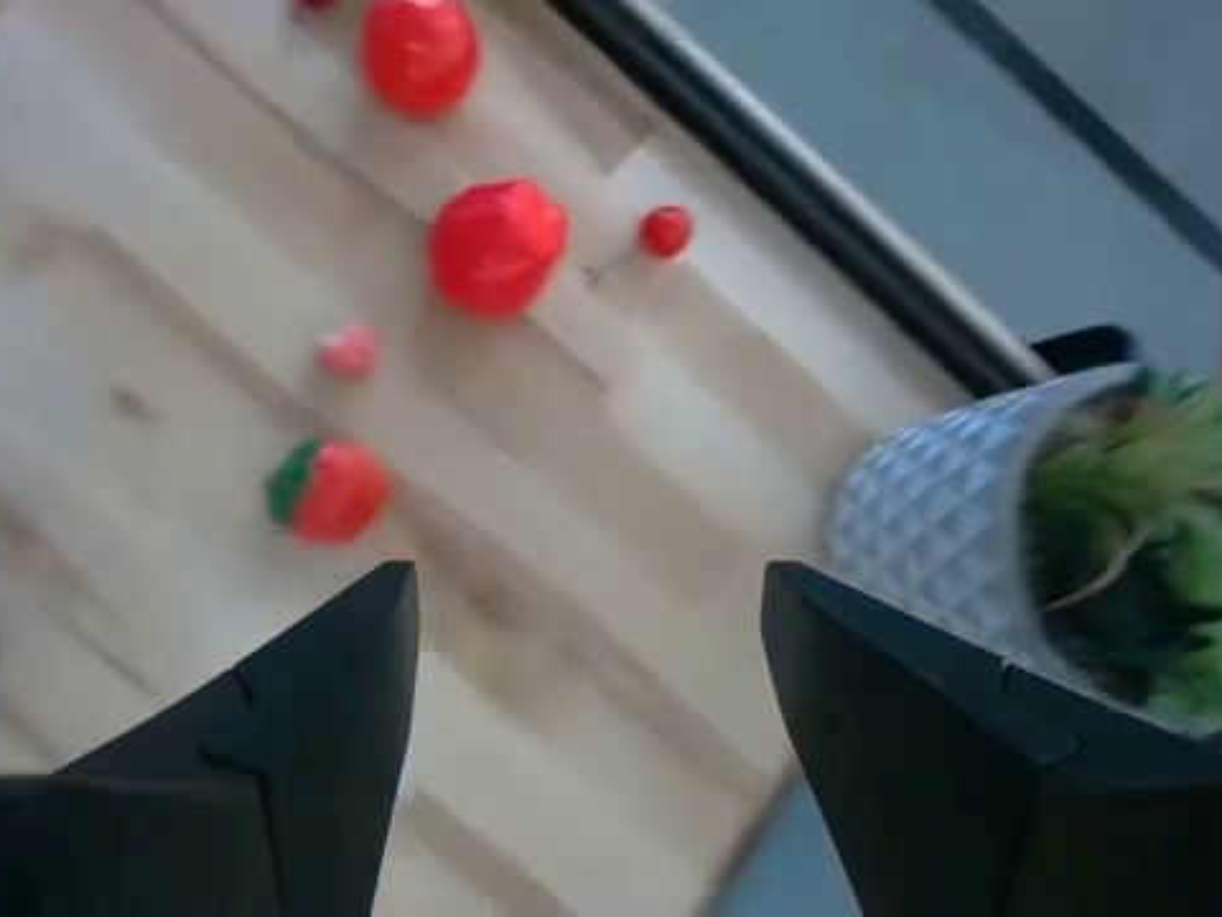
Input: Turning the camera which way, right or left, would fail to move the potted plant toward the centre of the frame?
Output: left
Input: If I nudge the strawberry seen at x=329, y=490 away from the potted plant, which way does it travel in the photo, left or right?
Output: left
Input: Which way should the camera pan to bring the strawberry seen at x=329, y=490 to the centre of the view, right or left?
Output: left
